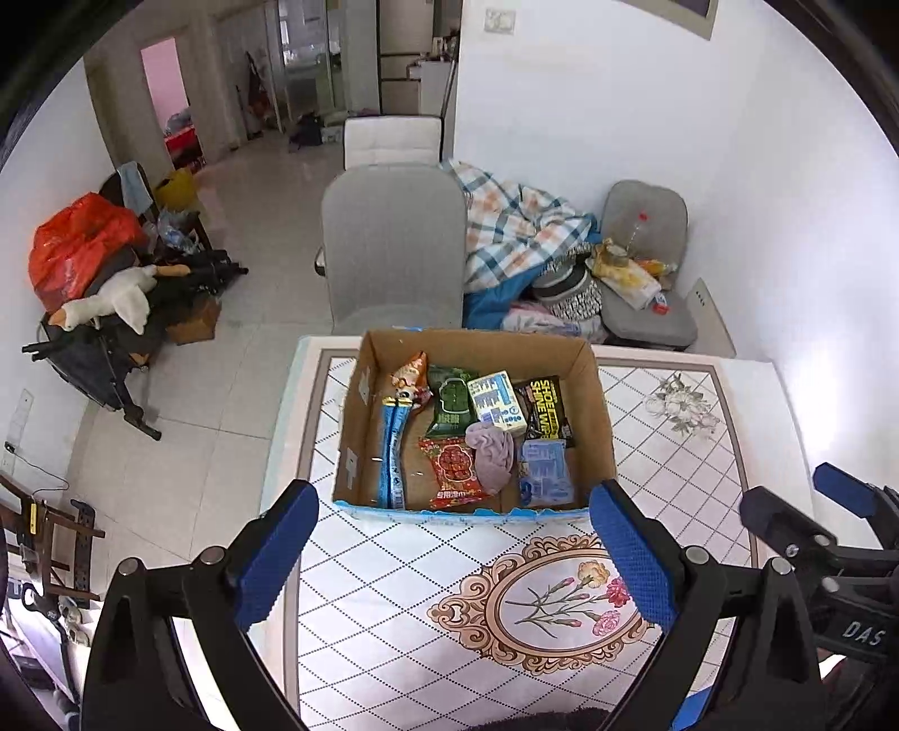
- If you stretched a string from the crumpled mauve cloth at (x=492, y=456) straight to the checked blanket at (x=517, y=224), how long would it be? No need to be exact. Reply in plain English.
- It's about 83 cm.
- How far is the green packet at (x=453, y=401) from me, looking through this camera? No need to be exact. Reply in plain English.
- About 47 cm.
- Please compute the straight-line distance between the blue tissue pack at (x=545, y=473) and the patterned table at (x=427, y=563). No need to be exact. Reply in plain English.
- About 19 cm.
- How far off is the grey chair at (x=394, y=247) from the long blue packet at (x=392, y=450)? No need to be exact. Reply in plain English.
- Roughly 58 cm.
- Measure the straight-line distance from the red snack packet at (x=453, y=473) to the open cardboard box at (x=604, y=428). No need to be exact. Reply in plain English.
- It's about 20 cm.
